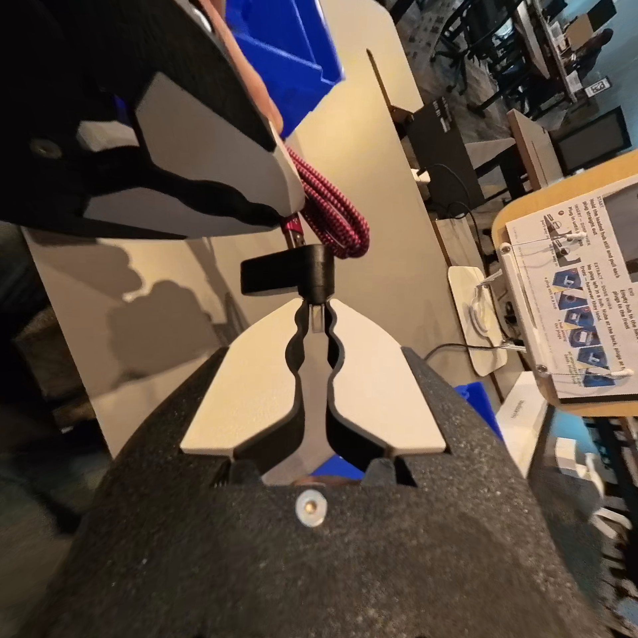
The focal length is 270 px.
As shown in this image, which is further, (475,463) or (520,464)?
(520,464)

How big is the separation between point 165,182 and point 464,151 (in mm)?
684

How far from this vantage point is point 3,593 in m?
0.231

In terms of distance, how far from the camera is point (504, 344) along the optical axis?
21.78 inches

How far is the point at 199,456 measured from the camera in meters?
0.062

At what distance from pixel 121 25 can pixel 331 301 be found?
0.096 m

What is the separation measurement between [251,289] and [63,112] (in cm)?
9.4

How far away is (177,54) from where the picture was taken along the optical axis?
0.062 metres

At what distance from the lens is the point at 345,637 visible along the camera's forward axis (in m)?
0.037

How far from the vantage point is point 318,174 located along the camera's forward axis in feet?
0.452

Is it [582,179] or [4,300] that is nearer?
[4,300]

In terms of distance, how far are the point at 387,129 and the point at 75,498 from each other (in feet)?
2.403

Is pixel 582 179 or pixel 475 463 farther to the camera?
pixel 582 179

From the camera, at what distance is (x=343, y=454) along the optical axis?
2.94 inches

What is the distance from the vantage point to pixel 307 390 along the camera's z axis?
295 mm

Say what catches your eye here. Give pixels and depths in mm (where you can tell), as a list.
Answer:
- blue bin (286, 45)
- plug (293, 229): 143 mm
- wooden board (532, 205): 415 mm

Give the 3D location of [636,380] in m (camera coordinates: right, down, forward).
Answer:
(0.423, 0.082, 0.356)

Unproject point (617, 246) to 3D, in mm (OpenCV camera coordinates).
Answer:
(404, -98, 362)
